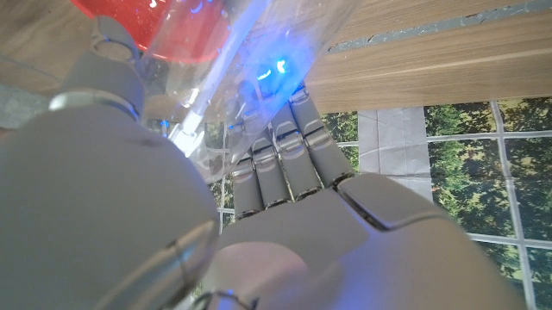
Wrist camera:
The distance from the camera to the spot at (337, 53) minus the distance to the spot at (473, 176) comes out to -9 cm.
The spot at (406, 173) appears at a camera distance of 47 cm.
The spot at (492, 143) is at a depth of 42 cm.
